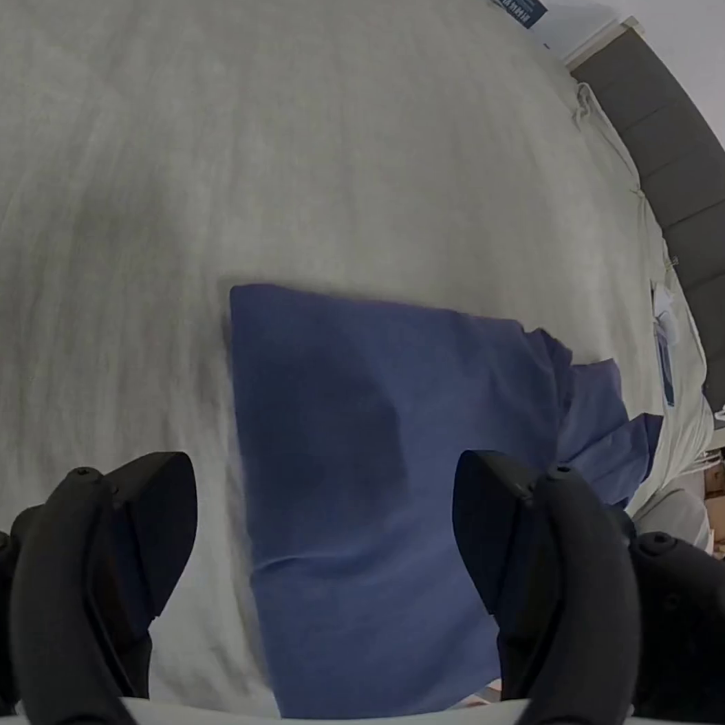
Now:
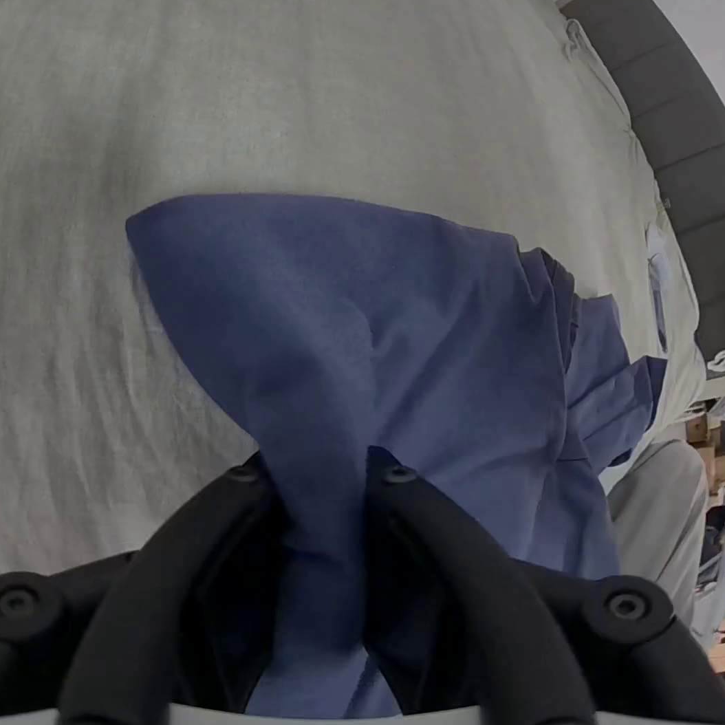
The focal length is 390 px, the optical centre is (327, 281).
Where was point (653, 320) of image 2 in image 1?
[659, 377]
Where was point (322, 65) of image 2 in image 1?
[361, 177]
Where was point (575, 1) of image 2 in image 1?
[585, 63]
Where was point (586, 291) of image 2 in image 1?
[589, 357]
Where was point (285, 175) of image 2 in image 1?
[335, 278]
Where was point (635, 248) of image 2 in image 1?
[641, 309]
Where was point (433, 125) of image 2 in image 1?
[452, 221]
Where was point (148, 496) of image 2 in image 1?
[233, 523]
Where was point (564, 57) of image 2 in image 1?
[574, 126]
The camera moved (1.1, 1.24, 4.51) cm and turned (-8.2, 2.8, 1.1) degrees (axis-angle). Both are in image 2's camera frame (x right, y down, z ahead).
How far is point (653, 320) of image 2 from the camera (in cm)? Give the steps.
In image 1: (659, 377)
Lens distortion: too large to triangulate
Depth by eye ≈ 48.1 cm
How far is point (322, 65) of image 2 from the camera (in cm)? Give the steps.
In image 1: (361, 177)
Lens distortion: too large to triangulate
Depth by eye ≈ 18.1 cm
